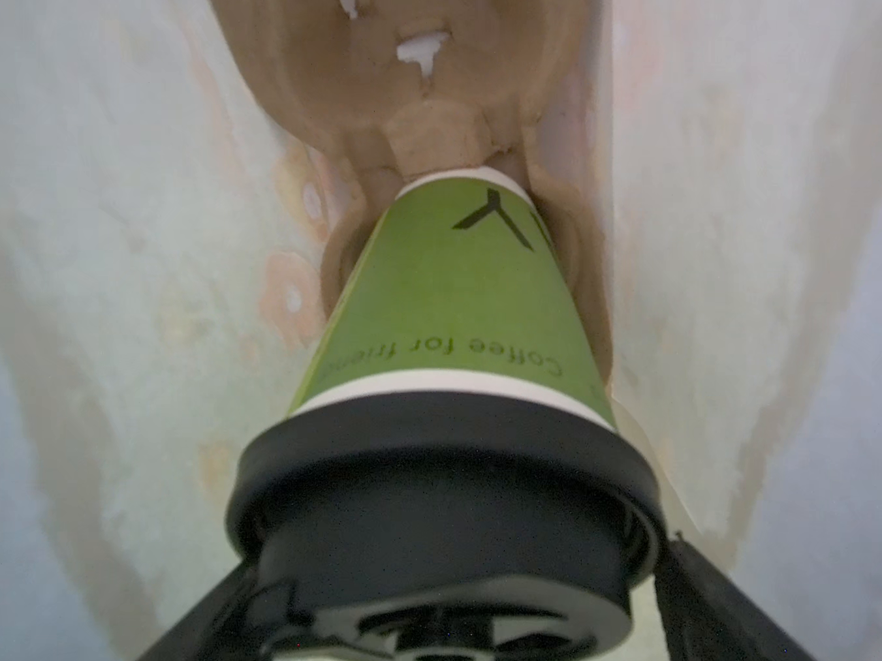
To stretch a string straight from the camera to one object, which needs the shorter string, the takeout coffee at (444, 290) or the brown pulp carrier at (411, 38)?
the takeout coffee
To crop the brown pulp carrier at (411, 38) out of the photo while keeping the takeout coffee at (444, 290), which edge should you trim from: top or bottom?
top
